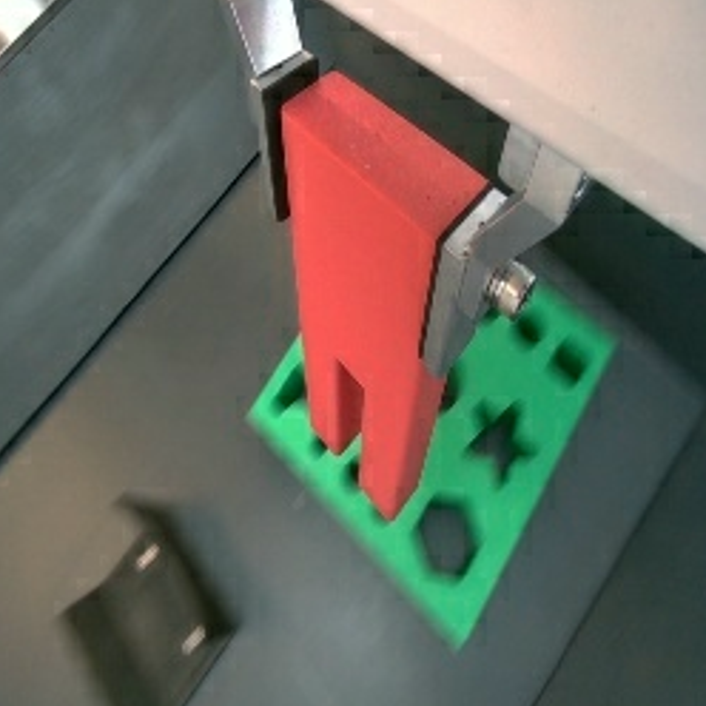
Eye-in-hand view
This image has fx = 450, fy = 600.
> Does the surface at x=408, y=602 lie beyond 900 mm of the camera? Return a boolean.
False
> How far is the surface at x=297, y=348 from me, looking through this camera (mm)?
417 mm
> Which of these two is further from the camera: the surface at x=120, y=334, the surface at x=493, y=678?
The surface at x=120, y=334
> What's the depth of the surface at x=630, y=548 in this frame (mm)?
382 mm
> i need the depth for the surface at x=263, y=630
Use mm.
402 mm
